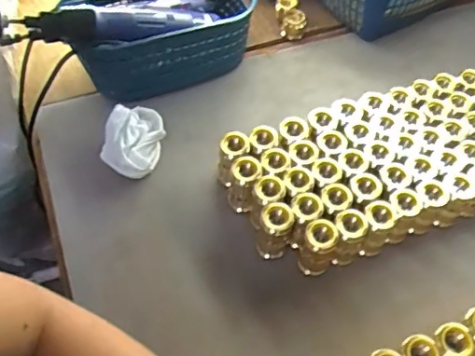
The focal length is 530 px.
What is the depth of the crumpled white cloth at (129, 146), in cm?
60.2
